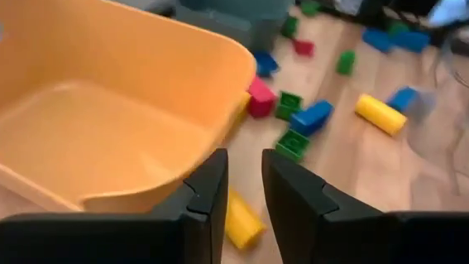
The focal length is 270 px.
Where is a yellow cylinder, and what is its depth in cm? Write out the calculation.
Pixel: (375, 111)
Opposite edges: (373, 124), (386, 104)
Span in the image = √((386 - 373)² + (124 - 104)²) = 24 px
True span ≈ 3.1 cm
Distance from the camera = focal length × true span / span in the image = 270 × 3.1 / 24 = 34.9 cm
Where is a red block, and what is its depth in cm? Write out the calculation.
Pixel: (262, 101)
Opposite edges: (261, 117), (262, 81)
Span in the image = √((262 - 261)² + (117 - 81)²) = 36 px
True span ≈ 5.0 cm
Distance from the camera = focal length × true span / span in the image = 270 × 5.0 / 36 = 37.5 cm
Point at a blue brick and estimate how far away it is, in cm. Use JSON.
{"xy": [308, 120], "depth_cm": 32.1}
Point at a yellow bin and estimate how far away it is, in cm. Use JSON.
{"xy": [97, 97], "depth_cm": 34.9}
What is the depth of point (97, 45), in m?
0.316
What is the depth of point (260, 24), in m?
0.419
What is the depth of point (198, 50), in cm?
27.5
